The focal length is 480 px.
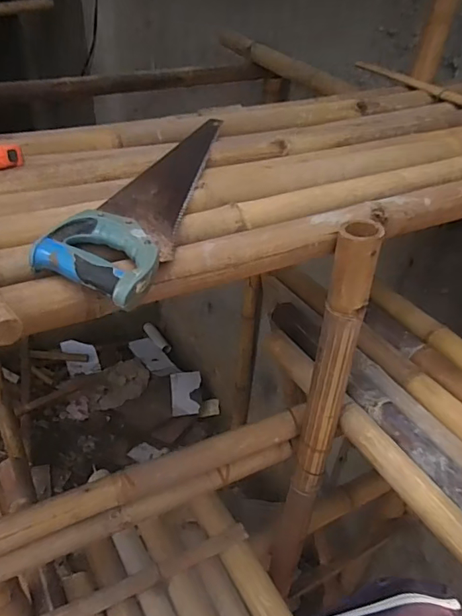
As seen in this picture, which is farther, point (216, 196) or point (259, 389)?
point (259, 389)

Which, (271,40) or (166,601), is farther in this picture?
(271,40)

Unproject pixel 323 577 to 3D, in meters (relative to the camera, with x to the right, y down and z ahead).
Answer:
(0.378, 1.116, 1.998)

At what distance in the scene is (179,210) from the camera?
59.6 cm

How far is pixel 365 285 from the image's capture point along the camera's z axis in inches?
24.60

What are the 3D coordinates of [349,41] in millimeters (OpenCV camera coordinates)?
(360, -823, 1577)

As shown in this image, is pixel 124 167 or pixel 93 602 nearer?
pixel 124 167

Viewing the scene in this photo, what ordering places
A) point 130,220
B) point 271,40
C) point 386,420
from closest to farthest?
point 130,220
point 386,420
point 271,40

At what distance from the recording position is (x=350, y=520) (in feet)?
6.66

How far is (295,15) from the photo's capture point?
1.77m

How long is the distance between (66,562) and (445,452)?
741mm

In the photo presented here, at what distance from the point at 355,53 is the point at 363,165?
0.97 m

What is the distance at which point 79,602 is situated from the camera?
917 mm

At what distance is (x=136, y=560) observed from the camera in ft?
3.18

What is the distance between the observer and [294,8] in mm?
1768

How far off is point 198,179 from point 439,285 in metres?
0.96

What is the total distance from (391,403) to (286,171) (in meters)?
0.42

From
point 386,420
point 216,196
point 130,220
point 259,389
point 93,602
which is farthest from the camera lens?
point 259,389

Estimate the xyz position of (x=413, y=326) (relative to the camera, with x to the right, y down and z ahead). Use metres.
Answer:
(0.365, 0.040, 1.018)

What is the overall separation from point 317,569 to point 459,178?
179.0 cm

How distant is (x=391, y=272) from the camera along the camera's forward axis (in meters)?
1.53

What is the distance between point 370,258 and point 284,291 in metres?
0.57

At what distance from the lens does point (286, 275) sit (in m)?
1.24
